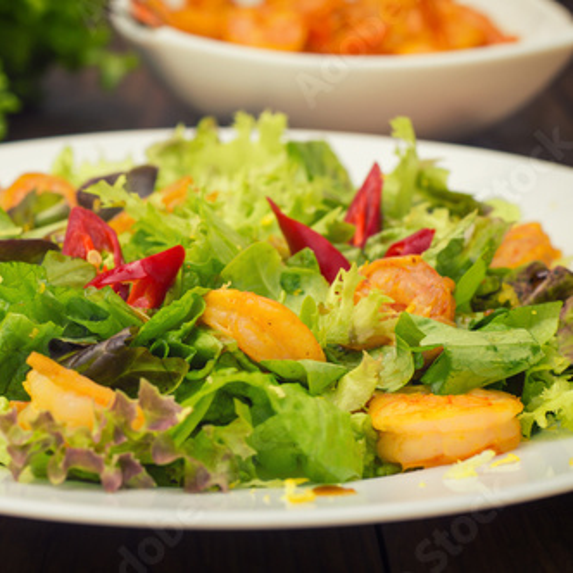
How about the fried shrimp @ (444, 425), does it exceed 8 mm across?
(a) Yes (b) No
=> (a)
Give an estimate of the overall length of the fried shrimp @ (444, 425).
(a) 43 mm (b) 24 mm
=> (a)
The fried shrimp @ (444, 425) — depth?
(a) 438 mm (b) 228 mm (c) 62 mm (d) 118 mm
=> (a)
